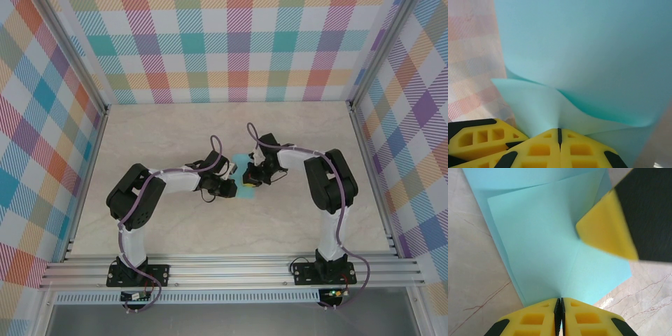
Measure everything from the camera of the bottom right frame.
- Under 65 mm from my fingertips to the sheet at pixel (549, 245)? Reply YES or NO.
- YES.
